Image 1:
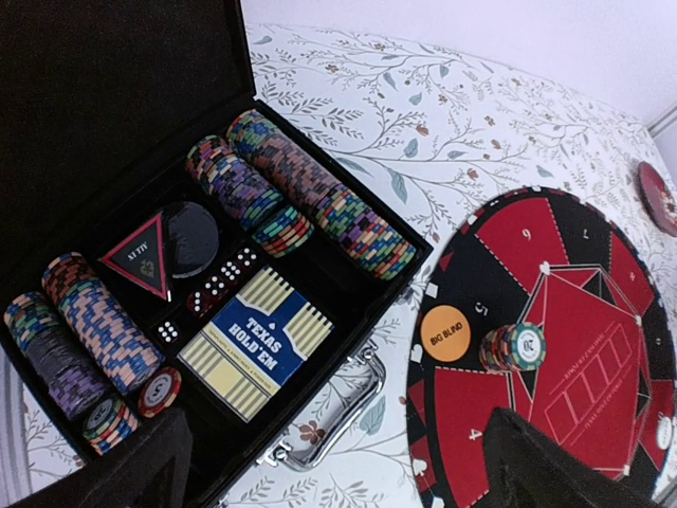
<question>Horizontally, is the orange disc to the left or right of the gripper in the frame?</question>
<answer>right</answer>
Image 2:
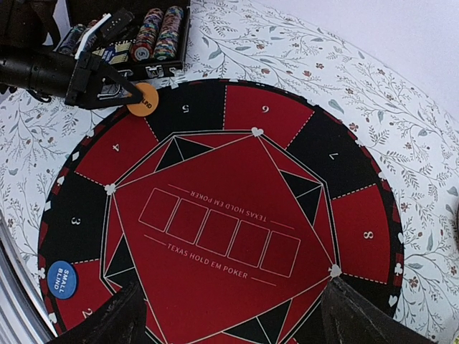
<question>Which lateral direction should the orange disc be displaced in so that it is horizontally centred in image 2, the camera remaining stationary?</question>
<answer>right</answer>
